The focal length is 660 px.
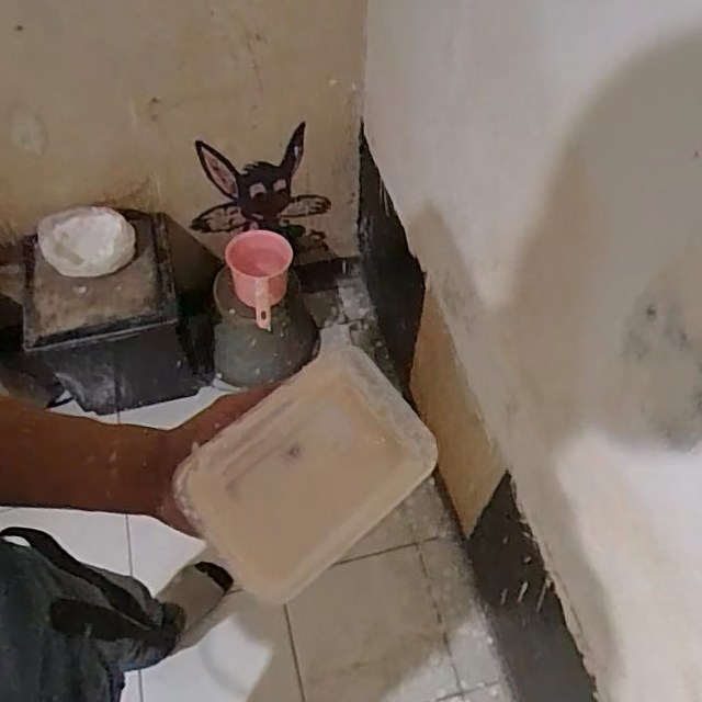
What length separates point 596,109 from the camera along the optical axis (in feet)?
1.82

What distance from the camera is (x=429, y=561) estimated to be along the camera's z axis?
4.599 ft

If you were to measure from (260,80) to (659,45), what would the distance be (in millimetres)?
910

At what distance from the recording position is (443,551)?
4.627ft

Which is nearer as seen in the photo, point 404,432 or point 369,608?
point 404,432

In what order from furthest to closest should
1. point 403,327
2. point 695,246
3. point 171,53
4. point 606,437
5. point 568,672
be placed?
1. point 403,327
2. point 568,672
3. point 171,53
4. point 606,437
5. point 695,246

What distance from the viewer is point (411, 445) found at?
1.650ft

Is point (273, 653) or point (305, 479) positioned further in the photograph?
point (273, 653)

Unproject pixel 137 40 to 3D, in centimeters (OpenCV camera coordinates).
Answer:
(-35.9, -52.3, 111.6)

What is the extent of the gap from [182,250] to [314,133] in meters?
0.38

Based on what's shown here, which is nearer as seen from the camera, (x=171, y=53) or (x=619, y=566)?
(x=619, y=566)

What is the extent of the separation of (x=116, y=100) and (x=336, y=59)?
1.332ft

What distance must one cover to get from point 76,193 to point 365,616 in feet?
3.35

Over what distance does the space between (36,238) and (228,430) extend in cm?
99.0

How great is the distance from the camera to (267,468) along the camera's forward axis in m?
0.50

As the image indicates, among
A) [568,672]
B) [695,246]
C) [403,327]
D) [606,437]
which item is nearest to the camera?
[695,246]

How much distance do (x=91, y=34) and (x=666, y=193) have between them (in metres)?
0.99

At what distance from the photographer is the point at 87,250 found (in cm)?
129.2

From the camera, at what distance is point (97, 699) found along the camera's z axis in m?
0.51

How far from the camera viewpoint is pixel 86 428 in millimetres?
478

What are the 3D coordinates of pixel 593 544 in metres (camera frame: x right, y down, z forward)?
(0.291, 0.232, 0.794)

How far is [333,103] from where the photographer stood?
133.2cm

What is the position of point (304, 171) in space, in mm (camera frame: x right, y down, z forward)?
(-101, -387, 1432)
